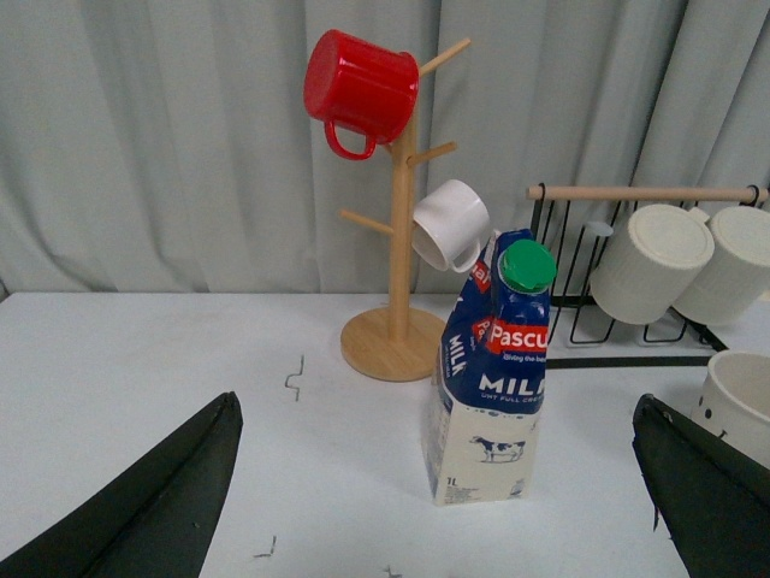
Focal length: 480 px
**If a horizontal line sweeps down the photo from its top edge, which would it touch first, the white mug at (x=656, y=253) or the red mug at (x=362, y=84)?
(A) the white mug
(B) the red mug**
(B) the red mug

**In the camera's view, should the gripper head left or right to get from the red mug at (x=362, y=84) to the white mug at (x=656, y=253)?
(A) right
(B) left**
(A) right

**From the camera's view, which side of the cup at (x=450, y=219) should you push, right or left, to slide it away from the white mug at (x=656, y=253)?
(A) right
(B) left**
(A) right

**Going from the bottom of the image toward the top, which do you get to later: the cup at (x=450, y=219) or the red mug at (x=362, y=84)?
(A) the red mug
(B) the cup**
(A) the red mug

